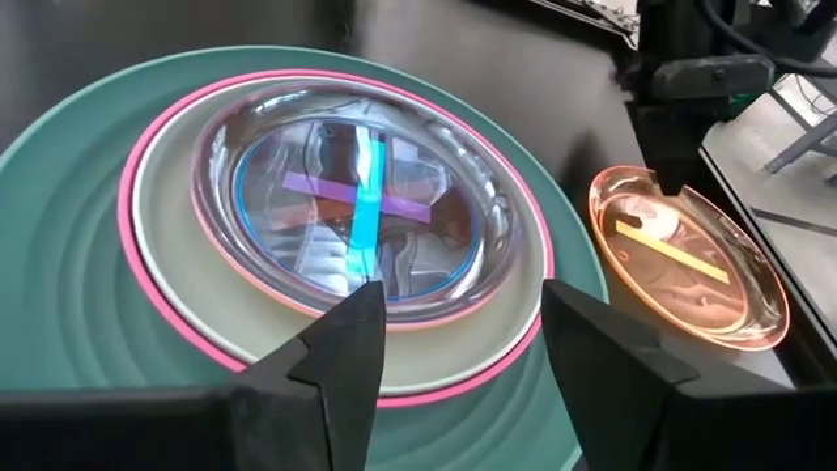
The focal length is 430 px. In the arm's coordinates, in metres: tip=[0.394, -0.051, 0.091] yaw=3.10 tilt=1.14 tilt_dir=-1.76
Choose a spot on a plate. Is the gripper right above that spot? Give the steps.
Plate: pixel (88, 338)
Going straight down, the gripper lands at: (395, 387)
Gap right in the picture: about -0.100 m
Gap up in the picture: about 0.007 m
Picture right, in the arm's axes = (cos(yaw), sin(yaw)) = (cos(3.10), sin(3.10)) = (-0.999, 0.042)
Picture up, in the arm's axes = (-sin(yaw), cos(yaw)) = (-0.042, -0.999)
Move = gap right * picture right + gap up * picture up = -0.100 * (-0.999, 0.042) + 0.007 * (-0.042, -0.999) = (0.100, -0.011) m
Target = tip + move = (0.394, -0.051) + (0.100, -0.011) = (0.494, -0.062) m
Length of the move = sqrt(0.100^2 + (-0.011)^2) = 0.101 m
Lined up (within 0.02 m)? 0.101 >= 0.02, so no
